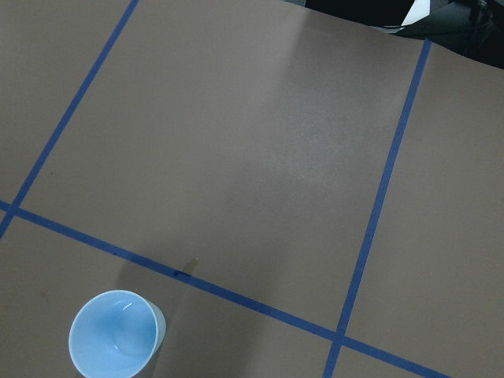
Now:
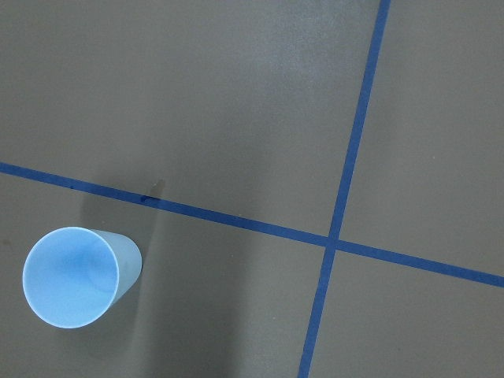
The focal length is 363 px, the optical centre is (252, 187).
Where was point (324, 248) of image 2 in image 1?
[331, 342]
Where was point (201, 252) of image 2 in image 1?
[220, 330]
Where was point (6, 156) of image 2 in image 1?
[64, 217]
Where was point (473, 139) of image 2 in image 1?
[463, 263]
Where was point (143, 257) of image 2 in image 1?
[167, 327]
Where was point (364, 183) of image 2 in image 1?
[370, 287]
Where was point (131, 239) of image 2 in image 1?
[159, 308]
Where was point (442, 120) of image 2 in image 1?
[438, 242]
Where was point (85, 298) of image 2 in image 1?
[111, 358]
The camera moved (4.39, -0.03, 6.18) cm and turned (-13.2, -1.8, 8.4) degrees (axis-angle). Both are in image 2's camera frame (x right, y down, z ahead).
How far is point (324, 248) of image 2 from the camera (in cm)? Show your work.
In image 1: (331, 342)
Lens distortion: small
Corrected for the turn = (331, 342) rotated by (13.2, 1.8, -8.4) degrees = (352, 239)
Shift in x = 352 - 324 = 28 px
Pixels from centre = 352 - 252 = 100 px
Depth = (focal length · move right - pixels from centre · move ahead) / shift = (363 · 4.39 - 100 · 6.18) / 28 = (1593.57 - 618) / 28 = 975.57 / 28 = 34.8 cm
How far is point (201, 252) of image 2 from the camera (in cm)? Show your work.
In image 1: (220, 330)
Lens distortion: small
Corrected for the turn = (220, 330) rotated by (13.2, 1.8, -8.4) degrees = (247, 242)
Shift in x = 247 - 201 = 46 px
Pixels from centre = 247 - 252 = -5 px
Depth = (focal length · move right - pixels from centre · move ahead) / shift = (363 · 4.39 - (-5) · 6.18) / 46 = (1593.57 - (-30.9)) / 46 = 1624.47 / 46 = 35.3 cm
